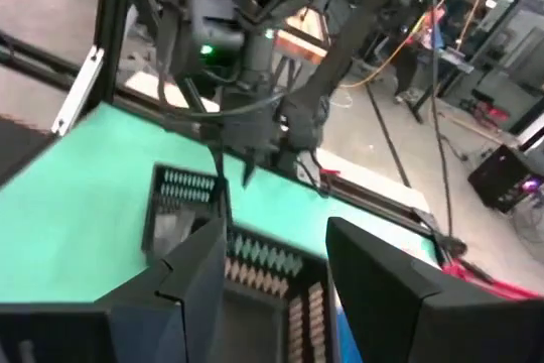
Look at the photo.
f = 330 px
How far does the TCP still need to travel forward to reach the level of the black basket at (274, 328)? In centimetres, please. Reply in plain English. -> The black basket at (274, 328) is 9.3 cm ahead.
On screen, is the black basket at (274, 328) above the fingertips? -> No.
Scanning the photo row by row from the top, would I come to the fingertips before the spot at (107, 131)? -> No.
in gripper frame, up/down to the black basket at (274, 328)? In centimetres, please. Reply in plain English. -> Target offset 13.2 cm down.
